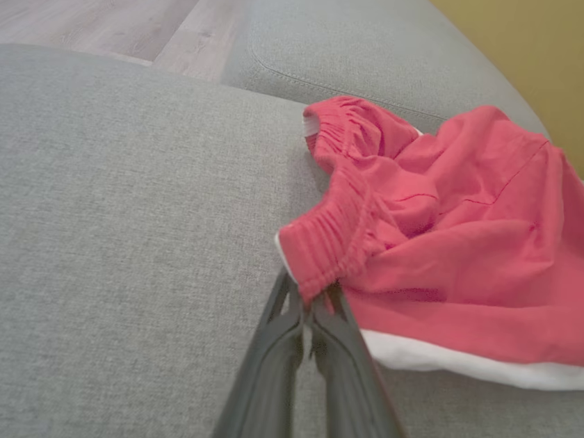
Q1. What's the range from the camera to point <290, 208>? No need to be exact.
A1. 21 cm

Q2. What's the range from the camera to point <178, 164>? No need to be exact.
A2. 22 cm

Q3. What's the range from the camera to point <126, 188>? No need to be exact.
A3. 19 cm

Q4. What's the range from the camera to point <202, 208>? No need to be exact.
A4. 19 cm

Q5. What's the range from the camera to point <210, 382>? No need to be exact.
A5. 13 cm

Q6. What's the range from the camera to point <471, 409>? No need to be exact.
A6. 14 cm

